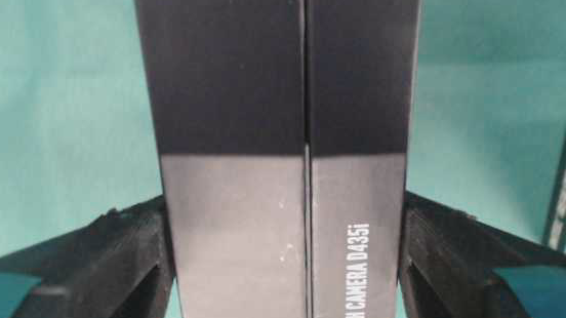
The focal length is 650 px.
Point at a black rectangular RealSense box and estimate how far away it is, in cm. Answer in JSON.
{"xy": [219, 5], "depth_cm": 12.1}
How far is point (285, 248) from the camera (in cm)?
14.6
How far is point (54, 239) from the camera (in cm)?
12.3
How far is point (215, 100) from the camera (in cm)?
13.0
